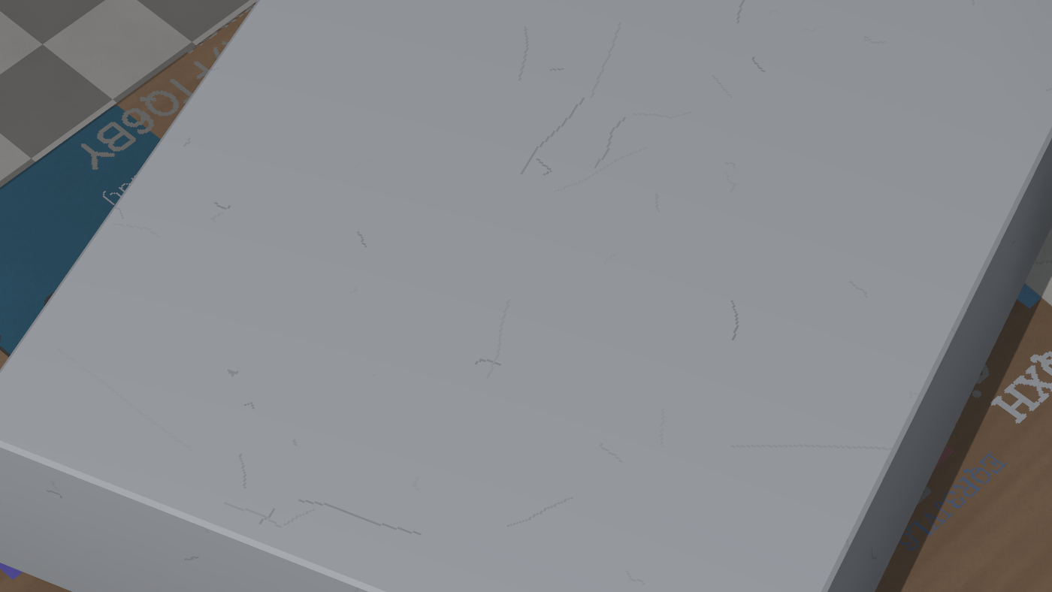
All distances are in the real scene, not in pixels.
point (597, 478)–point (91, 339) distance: 3.7 in
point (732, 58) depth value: 26.0 in
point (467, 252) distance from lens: 24.9 in
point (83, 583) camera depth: 24.9 in
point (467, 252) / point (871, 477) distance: 3.4 in
